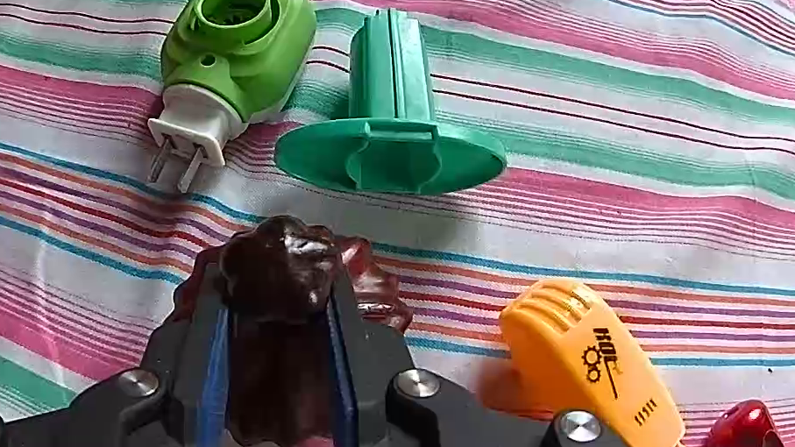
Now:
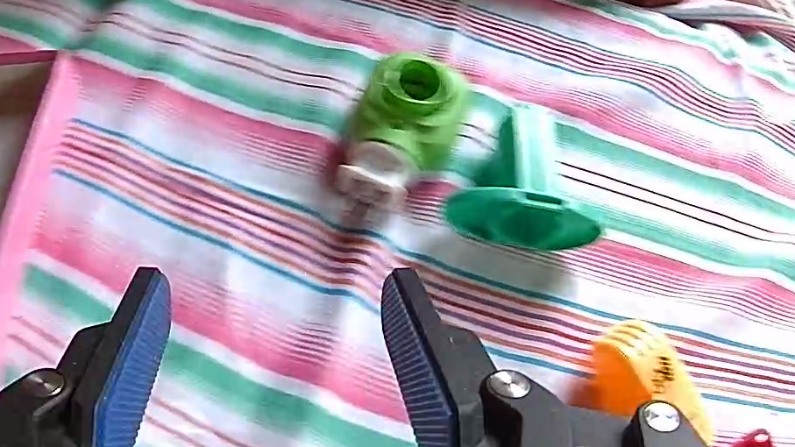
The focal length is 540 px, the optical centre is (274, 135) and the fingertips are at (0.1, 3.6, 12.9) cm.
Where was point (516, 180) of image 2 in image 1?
[369, 107]
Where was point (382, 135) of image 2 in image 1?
[189, 74]
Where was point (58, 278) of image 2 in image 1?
out of view
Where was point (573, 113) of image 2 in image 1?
[467, 17]
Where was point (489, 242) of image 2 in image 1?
[354, 191]
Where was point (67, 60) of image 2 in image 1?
out of view
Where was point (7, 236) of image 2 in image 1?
out of view
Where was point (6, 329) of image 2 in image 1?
out of view
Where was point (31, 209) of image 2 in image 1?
out of view
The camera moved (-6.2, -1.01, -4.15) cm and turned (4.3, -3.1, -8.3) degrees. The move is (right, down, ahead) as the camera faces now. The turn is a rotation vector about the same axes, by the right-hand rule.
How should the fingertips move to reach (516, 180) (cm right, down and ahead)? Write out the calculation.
Match in image 1: (369, 107)
Lens distortion: too large to triangulate
Depth by eye ≈ 20.9 cm
Right of the camera ≈ 10.1 cm
Down from the camera ≈ 1.8 cm
From the fingertips = (right, down, depth) − fingertips = (10.1, 1.8, 20.9) − (0.1, 3.6, 12.9) = (10.0, -1.8, 8.0) cm
If I closed now, would that point be between the fingertips? no
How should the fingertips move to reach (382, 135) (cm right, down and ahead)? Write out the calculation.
Match in image 1: (189, 74)
Lens distortion: small
With the camera's turn undone = (189, 74) rotated by (-4.3, 3.1, 8.3) degrees = (226, 106)
Disparity in x = 226 − 382 = -156 px
Pixels from centre = 226 − 274 = -48 px
Depth = (focal length × move right − pixels from centre × move ahead) / disparity = (540 × (-6.2) − (-48) × (-4.15)) / (-156) = (-3348 − 199.2) / (-156) = -3547.2 / (-156) = 22.7 cm
Right of the camera = (x − centre x) × depth / focal length = (382 − 274) × 22.7 / 540 = 4.5 cm
Down from the camera = (y − centre y) × depth / focal length = (135 − 135) × 22.7 / 540 = 0.0 cm
From the fingertips = (right, down, depth) − fingertips = (4.5, 0.0, 22.7) − (0.1, 3.6, 12.9) = (4.4, -3.6, 9.8) cm
If I closed now, would that point be between the fingertips? no
